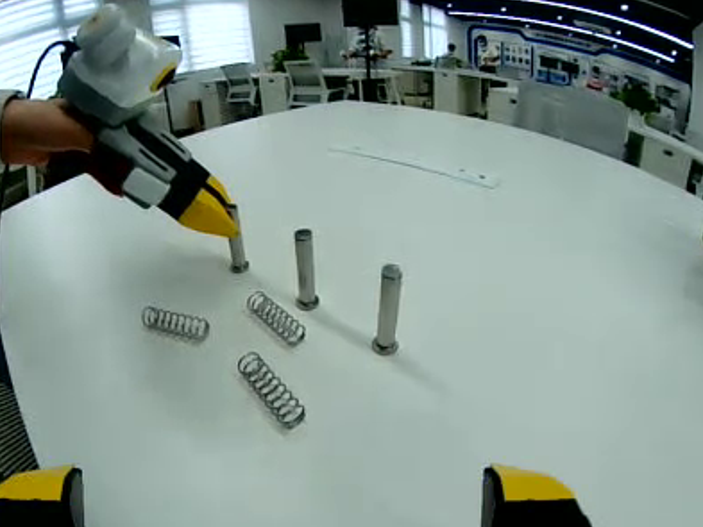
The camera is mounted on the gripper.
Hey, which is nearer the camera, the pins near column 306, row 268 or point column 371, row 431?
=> Point column 371, row 431
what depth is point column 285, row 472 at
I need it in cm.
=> 16.5 cm
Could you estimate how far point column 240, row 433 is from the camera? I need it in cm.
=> 18.3 cm
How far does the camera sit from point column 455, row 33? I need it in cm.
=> 663.3 cm
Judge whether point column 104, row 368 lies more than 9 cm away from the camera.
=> Yes
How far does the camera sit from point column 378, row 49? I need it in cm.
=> 372.8 cm
